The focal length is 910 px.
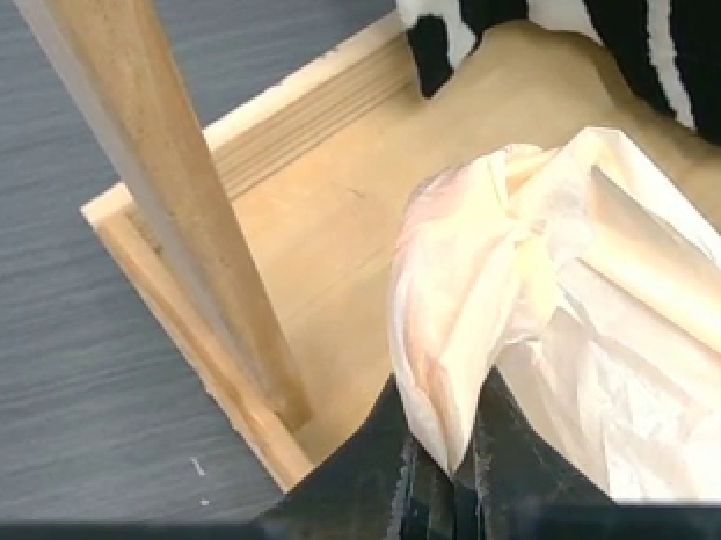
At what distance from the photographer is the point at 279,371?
0.36 m

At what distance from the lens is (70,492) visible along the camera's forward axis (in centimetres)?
44.2

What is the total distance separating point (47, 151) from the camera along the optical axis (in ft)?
1.73

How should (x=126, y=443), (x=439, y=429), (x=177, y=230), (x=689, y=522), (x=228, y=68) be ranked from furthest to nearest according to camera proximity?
(x=228, y=68), (x=126, y=443), (x=177, y=230), (x=439, y=429), (x=689, y=522)

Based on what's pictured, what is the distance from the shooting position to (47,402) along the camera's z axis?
0.46 m

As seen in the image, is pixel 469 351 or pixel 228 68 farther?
pixel 228 68

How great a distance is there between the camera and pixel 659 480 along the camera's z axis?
0.15 meters

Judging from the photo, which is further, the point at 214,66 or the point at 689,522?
the point at 214,66

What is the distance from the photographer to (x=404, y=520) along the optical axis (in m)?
0.08

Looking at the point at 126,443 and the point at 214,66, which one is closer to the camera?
the point at 126,443

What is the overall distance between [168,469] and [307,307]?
0.10 m

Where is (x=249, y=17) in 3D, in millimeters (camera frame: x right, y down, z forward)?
(-66, -152, 558)

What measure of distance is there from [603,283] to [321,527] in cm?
9.0

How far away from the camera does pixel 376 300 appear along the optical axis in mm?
465

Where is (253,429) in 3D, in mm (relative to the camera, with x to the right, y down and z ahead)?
(-44, 68, 394)

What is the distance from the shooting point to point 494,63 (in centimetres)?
51.8

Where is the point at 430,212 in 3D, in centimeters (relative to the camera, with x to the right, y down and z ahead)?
(1.0, -0.8, 13.1)

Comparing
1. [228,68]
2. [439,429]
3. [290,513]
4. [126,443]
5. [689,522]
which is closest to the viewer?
[689,522]

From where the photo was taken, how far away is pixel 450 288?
12.4cm

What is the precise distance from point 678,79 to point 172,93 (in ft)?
1.09

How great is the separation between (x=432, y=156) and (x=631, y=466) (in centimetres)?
35.8

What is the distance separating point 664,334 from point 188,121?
4.24 inches

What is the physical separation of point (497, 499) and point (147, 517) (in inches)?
14.86
